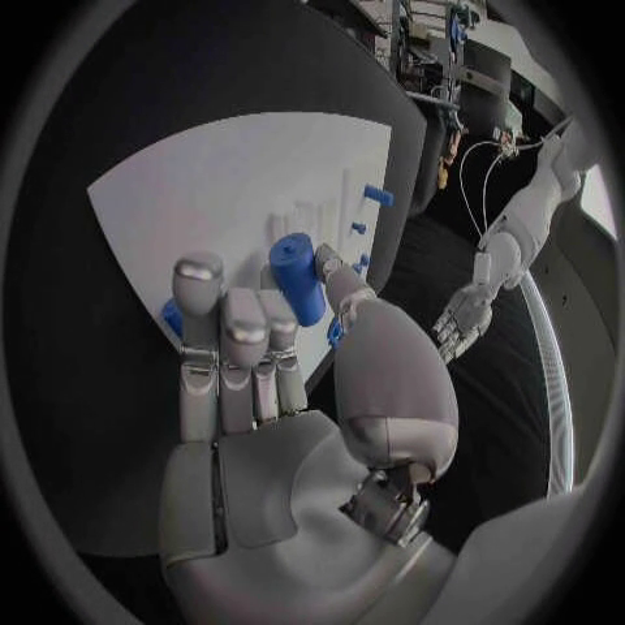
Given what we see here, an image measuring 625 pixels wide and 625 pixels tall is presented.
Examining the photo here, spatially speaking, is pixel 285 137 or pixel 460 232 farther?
pixel 460 232

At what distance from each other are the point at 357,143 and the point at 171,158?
206mm

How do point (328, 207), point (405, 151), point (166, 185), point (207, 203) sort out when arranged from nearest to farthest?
point (166, 185)
point (207, 203)
point (328, 207)
point (405, 151)

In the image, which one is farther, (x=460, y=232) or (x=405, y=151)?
(x=460, y=232)

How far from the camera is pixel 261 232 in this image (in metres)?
0.139

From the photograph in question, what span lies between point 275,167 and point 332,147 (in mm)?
77

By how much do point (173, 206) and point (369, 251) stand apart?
358 millimetres

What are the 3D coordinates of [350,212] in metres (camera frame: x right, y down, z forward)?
(0.061, -0.111, 0.225)

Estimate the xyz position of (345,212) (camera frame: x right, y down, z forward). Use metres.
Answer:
(0.051, -0.105, 0.215)

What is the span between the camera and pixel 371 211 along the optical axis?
0.285 metres

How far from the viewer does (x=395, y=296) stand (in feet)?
3.890

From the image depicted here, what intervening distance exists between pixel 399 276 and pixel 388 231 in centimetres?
97.3

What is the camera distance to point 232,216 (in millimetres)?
113

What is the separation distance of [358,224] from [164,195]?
22.9 centimetres

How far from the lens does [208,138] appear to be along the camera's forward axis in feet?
0.250

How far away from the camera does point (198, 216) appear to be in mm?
94

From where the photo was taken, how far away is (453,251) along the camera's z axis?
61.94 inches

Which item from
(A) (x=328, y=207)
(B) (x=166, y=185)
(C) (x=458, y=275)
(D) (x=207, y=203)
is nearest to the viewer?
(B) (x=166, y=185)

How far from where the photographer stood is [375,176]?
24.4 centimetres

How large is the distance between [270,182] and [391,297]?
122.2 centimetres

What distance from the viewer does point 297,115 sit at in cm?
10.9

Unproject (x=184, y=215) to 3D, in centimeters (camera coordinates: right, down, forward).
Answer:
(-7.6, -4.8, 8.7)

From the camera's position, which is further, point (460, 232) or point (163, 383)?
point (460, 232)
